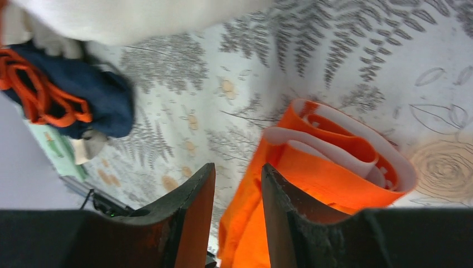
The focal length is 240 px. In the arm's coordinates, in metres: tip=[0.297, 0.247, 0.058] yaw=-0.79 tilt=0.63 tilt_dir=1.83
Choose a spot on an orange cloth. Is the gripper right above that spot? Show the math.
Orange cloth: pixel (329, 153)
Where the gripper would land: (251, 152)
Gap right in the picture ≈ 0.047 m
Gap up in the picture ≈ 0.012 m
Picture right, in the arm's axes = (cos(yaw), sin(yaw)) = (cos(-0.79), sin(-0.79)) = (0.704, -0.710)
Picture up, in the arm's axes = (-sin(yaw), cos(yaw)) = (0.710, 0.704)
Move = gap right × picture right + gap up × picture up = 0.047 × (0.704, -0.710) + 0.012 × (0.710, 0.704) = (0.042, -0.025) m
Target = tip + move = (0.297, 0.247) + (0.042, -0.025) = (0.339, 0.222) m
Length of the move = √(0.042² + (-0.025)²) = 0.049 m
Lined up (within 0.02 m)? 0.049 ≥ 0.02, so no
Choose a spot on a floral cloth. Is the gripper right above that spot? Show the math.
Floral cloth: pixel (371, 57)
Where the gripper would land: (251, 152)
Gap right in the picture ≈ 0.053 m
Gap up in the picture ≈ 0.062 m
Picture right, in the arm's axes = (cos(yaw), sin(yaw)) = (cos(-0.79), sin(-0.79)) = (0.704, -0.710)
Picture up, in the arm's axes = (-sin(yaw), cos(yaw)) = (0.710, 0.704)
Move = gap right × picture right + gap up × picture up = 0.053 × (0.704, -0.710) + 0.062 × (0.710, 0.704) = (0.081, 0.006) m
Target = tip + move = (0.297, 0.247) + (0.081, 0.006) = (0.378, 0.253) m
Length of the move = √(0.081² + 0.006²) = 0.081 m
Lined up (within 0.02 m)? 0.081 ≥ 0.02, so no
